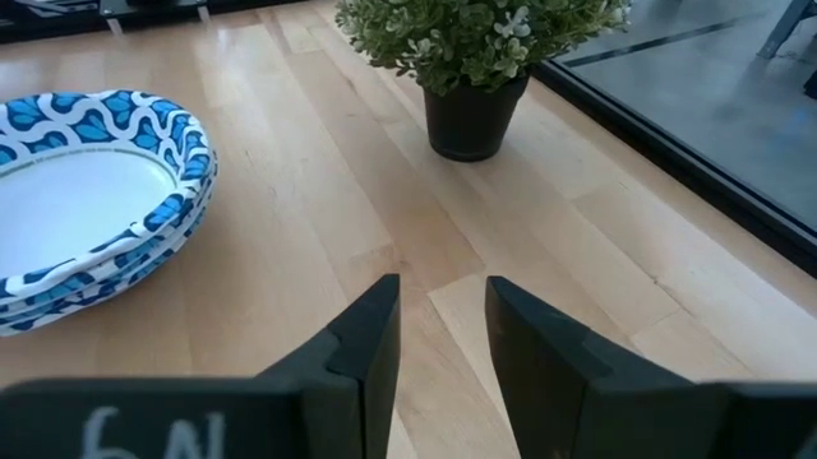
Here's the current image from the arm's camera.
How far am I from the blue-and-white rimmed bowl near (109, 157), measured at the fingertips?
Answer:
around 316mm
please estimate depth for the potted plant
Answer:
around 246mm
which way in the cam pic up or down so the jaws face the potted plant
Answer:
up
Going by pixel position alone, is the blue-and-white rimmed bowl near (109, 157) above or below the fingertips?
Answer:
above
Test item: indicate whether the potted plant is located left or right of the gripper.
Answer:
right
